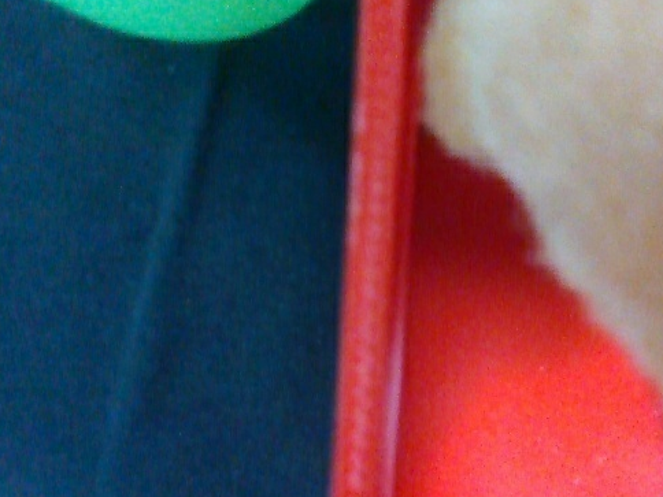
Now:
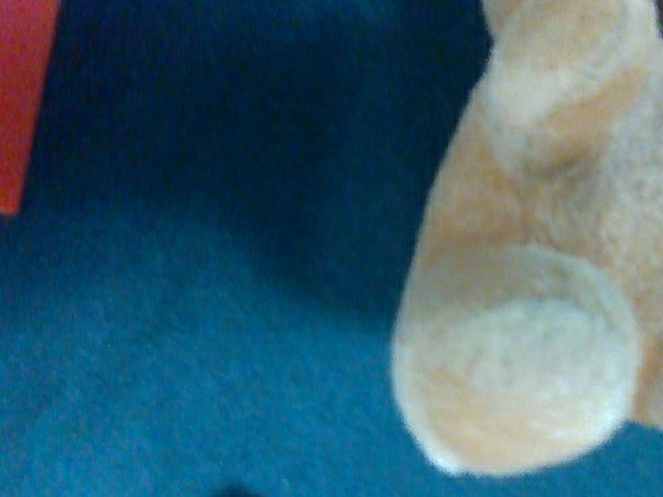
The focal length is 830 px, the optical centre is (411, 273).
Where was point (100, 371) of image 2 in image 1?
out of view
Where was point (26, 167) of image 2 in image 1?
out of view
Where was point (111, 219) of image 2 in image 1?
out of view
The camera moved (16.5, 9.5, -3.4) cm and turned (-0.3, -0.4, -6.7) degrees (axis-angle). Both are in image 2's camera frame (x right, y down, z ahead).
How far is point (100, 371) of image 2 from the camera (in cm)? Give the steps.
In image 1: out of view, so can't triangulate
Estimated depth ≈ 17.3 cm
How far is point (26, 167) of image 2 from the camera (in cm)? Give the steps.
In image 1: out of view, so can't triangulate
Estimated depth ≈ 17.2 cm
